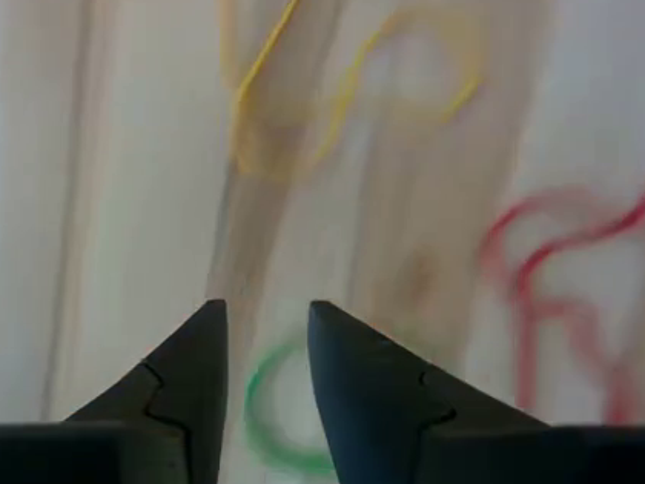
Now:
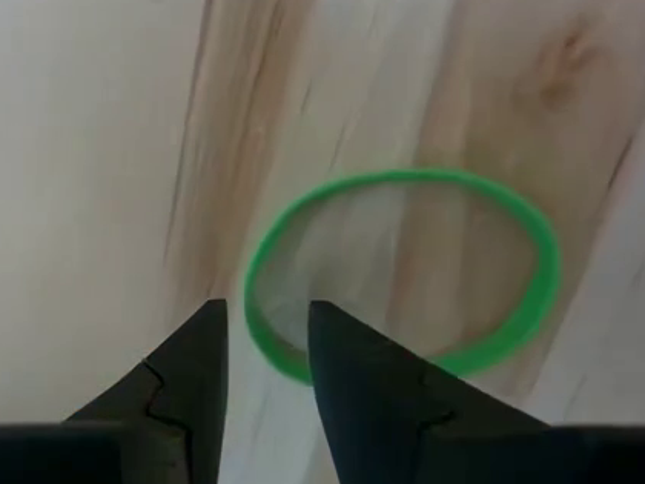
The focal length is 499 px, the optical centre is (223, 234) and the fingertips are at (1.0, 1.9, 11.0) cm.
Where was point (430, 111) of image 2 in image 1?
[347, 299]
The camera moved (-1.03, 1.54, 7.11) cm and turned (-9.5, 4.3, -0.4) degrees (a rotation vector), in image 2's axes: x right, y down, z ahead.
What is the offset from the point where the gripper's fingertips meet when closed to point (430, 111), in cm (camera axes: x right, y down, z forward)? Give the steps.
In image 1: (347, 299)
Lens distortion: small
Without the rotation = (347, 299) rotated by (9.5, -4.3, 0.4) degrees = (307, 216)
Disparity in x = 307 - 430 = -123 px
Pixels from centre = 307 - 223 = 84 px
Depth = (focal length · move right - pixels from centre · move ahead) / disparity = (499 · (-1.03) - 84 · 7.11) / (-123) = (-513.97 - 597.24) / (-123) = -1111.21 / (-123) = 9.0 cm
Right of the camera = (x - centre x) · depth / focal length = (430 - 223) · 9.0 / 499 = 3.7 cm
Down from the camera = (y - centre y) · depth / focal length = (111 - 234) · 9.0 / 499 = -2.2 cm
Offset = (right, down, depth) - fingertips = (3.7, -2.2, 9.0) - (1.0, 1.9, 11.0) = (2.7, -4.1, -2.0) cm
Is that point where the fingertips would close? no
